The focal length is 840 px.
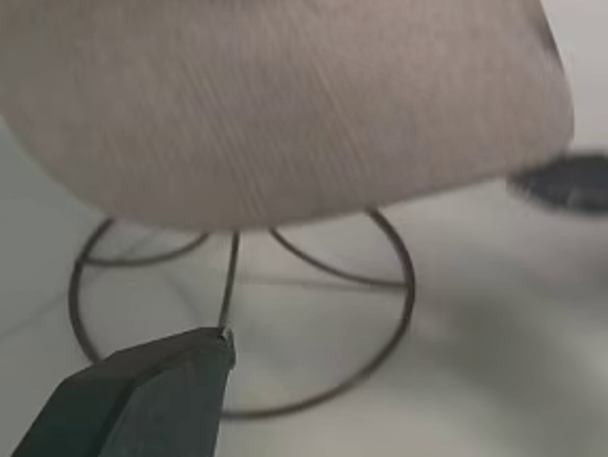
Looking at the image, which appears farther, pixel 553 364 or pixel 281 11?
pixel 553 364

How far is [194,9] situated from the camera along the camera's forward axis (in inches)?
7.44

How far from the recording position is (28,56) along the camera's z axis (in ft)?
0.655

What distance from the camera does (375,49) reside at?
0.192 metres

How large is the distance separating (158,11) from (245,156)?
36 millimetres

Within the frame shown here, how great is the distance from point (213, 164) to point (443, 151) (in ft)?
0.170

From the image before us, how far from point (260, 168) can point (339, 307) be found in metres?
0.191

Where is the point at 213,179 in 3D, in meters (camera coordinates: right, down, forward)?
(-0.019, -0.010, 0.188)

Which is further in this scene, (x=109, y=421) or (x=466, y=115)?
(x=466, y=115)

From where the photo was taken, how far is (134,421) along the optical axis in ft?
0.253

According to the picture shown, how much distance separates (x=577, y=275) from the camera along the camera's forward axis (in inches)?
15.01

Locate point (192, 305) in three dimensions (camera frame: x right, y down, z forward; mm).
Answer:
(-47, 34, 373)

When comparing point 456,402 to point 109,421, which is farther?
point 456,402

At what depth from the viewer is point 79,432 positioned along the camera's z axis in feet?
0.240

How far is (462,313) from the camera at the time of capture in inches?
14.44

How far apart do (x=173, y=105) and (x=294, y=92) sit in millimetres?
26

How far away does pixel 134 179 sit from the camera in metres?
0.192

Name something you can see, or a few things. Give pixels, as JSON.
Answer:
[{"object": "hat stand", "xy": [230, 275]}]
